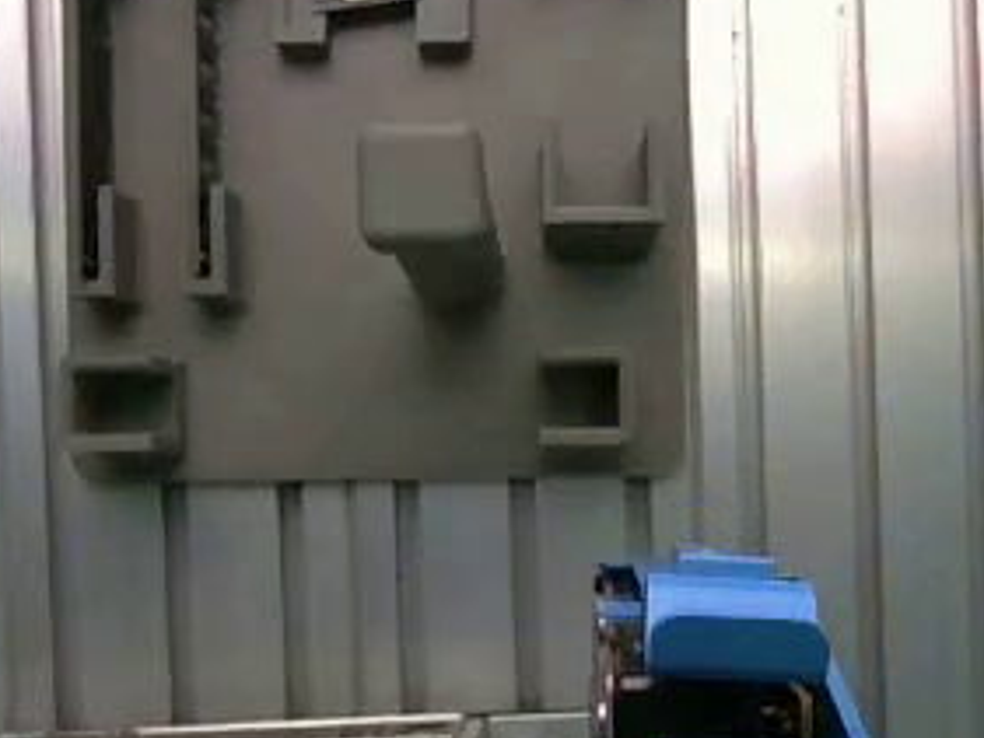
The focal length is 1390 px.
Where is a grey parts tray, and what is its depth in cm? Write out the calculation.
Position in the image: (383, 78)
Edges: (71, 159), (687, 149)
Span in the image = sqrt((687 - 71)^2 + (159 - 149)^2) = 616 px
Actual span: about 20.3 cm
Distance = focal length * actual span / span in the image = 1390 * 20.3 / 616 = 45.8 cm
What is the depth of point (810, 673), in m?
0.130
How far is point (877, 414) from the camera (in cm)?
48.3
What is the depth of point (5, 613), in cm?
47.5
